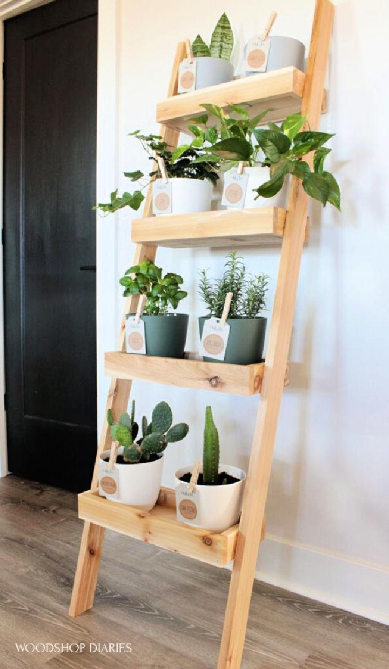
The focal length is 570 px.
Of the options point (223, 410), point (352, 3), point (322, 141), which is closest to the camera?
point (322, 141)

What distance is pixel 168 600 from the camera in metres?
1.66

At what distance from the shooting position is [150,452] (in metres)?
1.57

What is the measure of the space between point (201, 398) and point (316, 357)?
1.49 feet

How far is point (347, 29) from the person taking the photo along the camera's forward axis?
5.27ft

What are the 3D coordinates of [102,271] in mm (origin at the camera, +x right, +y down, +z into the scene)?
(-355, -243, 2211)

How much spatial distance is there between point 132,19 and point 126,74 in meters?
0.19

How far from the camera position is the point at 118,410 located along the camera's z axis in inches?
67.6

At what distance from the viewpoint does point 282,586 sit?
5.80 ft

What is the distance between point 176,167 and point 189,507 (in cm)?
93

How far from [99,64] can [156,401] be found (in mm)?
1295

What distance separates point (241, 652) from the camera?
136 cm

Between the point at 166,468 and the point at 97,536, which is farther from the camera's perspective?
the point at 166,468

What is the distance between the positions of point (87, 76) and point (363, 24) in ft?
3.96

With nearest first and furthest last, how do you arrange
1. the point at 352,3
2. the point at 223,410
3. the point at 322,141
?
the point at 322,141, the point at 352,3, the point at 223,410

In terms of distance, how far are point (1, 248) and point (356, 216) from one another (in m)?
1.78

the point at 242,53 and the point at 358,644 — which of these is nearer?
the point at 358,644

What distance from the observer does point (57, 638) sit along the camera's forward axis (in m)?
1.47

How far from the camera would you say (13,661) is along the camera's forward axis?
1.37 meters

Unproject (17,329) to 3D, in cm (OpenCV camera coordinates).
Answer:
(-85, -2, 273)

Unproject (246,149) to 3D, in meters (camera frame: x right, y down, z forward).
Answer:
(0.13, -0.45, 1.39)

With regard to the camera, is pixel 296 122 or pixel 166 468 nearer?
pixel 296 122

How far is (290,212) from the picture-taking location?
141 centimetres
